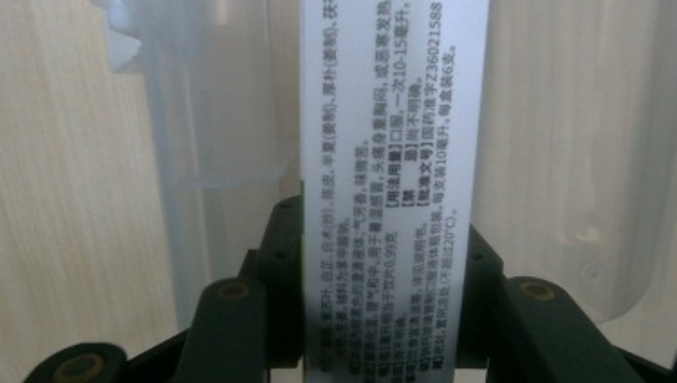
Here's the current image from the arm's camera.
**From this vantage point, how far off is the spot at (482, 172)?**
About 0.183 metres

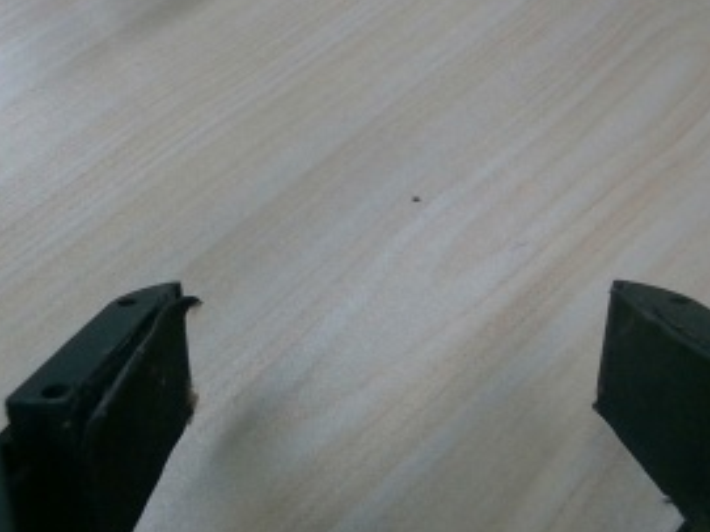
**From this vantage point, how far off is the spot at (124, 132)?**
About 0.153 metres

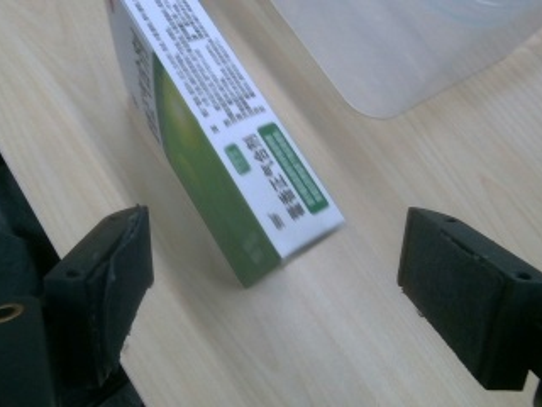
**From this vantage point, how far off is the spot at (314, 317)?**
About 0.207 metres

